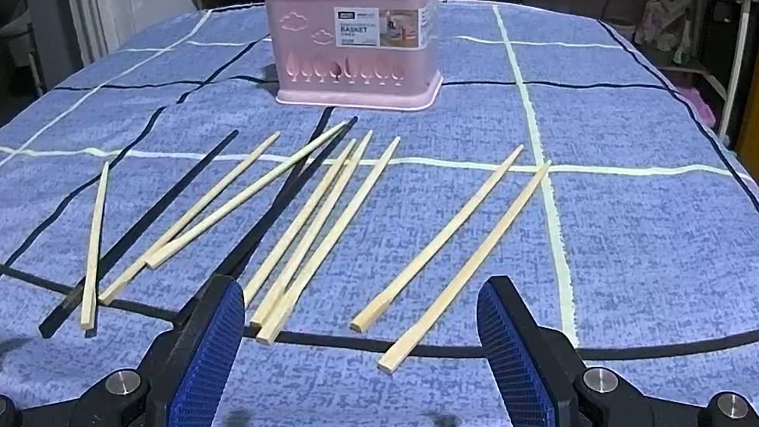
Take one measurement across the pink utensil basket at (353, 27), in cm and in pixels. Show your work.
Physical span ≈ 14.4 cm
Opposite edges: (270, 30), (435, 23)
Span in the image = √((435 − 270)² + (30 − 23)²) = 165 px
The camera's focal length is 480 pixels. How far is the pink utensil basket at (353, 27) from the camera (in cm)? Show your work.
Depth = focal length × physical span ÷ span in the image = 480 × 14.4 ÷ 165 = 41.9 cm
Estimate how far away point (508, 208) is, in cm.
27.1
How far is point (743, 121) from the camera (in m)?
1.17
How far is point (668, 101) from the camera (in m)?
0.38
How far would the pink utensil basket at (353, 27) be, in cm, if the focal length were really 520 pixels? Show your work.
Depth = focal length × physical span ÷ span in the image = 520 × 14.4 ÷ 165 = 45.4 cm
